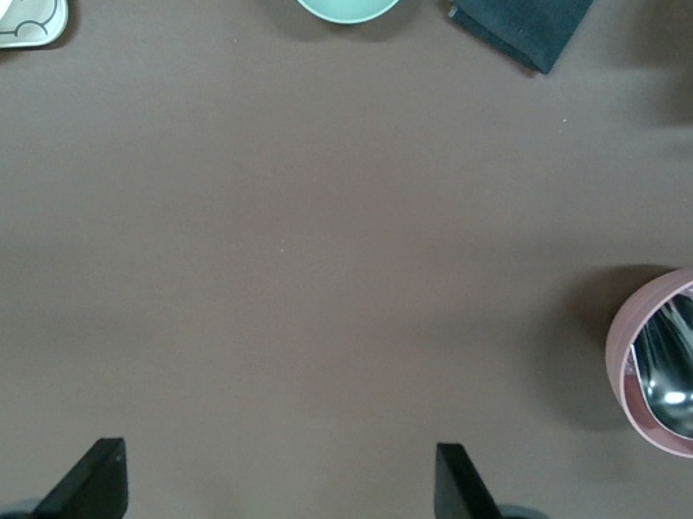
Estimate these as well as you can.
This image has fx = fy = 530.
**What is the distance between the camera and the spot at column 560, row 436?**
It's roughly 62.3cm from the lens.

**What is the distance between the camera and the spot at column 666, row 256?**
It's roughly 57.2cm from the lens.

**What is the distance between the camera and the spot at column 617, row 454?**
It's roughly 63.2cm from the lens.

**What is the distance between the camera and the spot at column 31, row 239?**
It's roughly 54.0cm from the lens.

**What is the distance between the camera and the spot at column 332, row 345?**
It's roughly 58.4cm from the lens.

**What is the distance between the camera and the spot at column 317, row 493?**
It's roughly 63.1cm from the lens.

